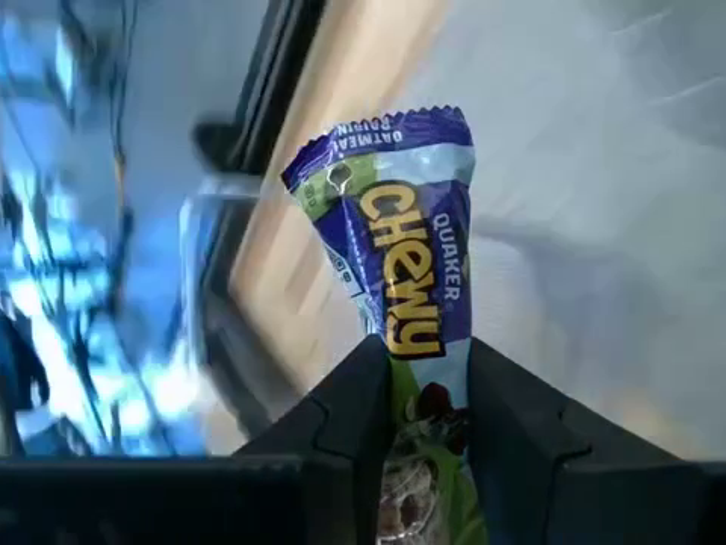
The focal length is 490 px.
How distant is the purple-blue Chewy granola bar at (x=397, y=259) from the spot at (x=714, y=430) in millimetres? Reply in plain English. Measured in 3D, the distance from the spot at (x=714, y=430) to the purple-blue Chewy granola bar at (x=397, y=259) is 192 mm.
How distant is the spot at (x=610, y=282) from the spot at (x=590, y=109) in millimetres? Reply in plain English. Measured in 3D, the distance from the spot at (x=590, y=109) to the spot at (x=610, y=282) is 81 mm.
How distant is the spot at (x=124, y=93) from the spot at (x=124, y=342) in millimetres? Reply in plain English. Measured in 3D, the distance from the spot at (x=124, y=342) to the spot at (x=124, y=93) is 1496 mm.
